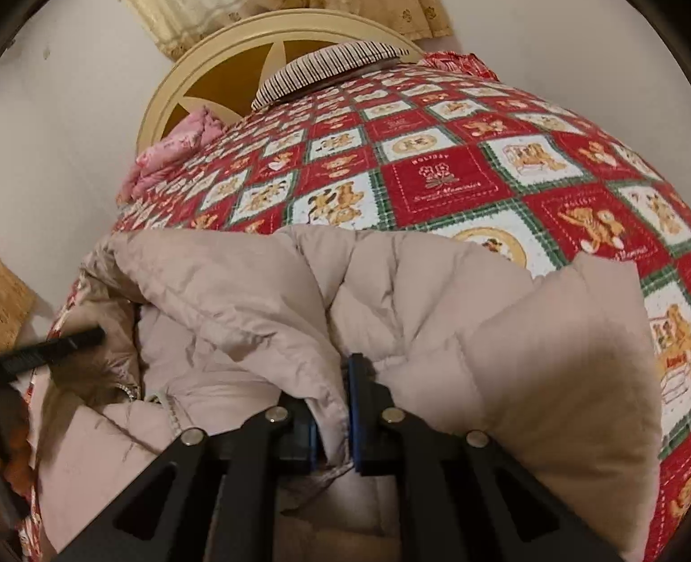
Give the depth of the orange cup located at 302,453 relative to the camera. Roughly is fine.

I can't spot any orange cup.

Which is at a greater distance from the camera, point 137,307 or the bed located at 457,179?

Point 137,307, by depth.

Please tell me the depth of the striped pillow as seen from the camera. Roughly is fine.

0.68 m from the camera.

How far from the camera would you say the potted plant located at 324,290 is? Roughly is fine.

No potted plant in view, so I can't say.

